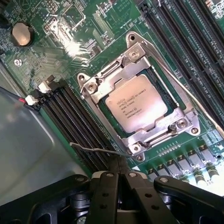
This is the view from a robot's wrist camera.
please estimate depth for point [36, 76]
Measured from the camera, point [36, 76] is 18.2cm away.
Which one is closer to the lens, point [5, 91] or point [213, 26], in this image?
Point [5, 91] and point [213, 26] differ in depth, and the closer of them is point [213, 26].
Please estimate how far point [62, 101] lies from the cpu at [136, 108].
As the crow flies, point [62, 101] to the cpu at [136, 108] is 7.3cm.
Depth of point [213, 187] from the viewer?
The z-distance from the camera to point [213, 187] is 17.5cm.
